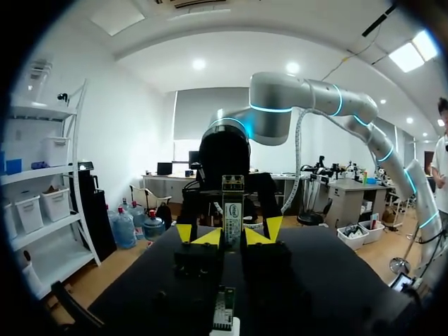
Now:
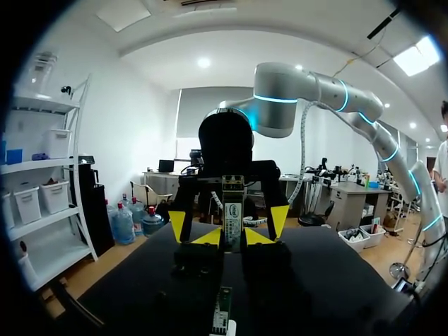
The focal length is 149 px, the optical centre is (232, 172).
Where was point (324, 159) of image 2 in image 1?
[321, 157]
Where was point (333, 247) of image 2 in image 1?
[332, 246]
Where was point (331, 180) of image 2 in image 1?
[328, 178]
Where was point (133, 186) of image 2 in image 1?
[132, 190]
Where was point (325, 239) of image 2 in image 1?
[323, 238]
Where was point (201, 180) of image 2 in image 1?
[203, 193]
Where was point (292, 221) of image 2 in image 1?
[292, 219]
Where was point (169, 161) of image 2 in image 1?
[168, 164]
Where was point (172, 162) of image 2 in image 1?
[170, 164]
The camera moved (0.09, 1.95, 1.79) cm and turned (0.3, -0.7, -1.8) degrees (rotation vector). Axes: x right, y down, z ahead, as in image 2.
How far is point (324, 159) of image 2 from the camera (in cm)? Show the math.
In image 1: (321, 157)
Lens distortion: too large to triangulate
Depth: about 190.2 cm
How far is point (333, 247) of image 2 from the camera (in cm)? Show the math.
In image 1: (332, 246)
Lens distortion: too large to triangulate
Depth: about 36.9 cm
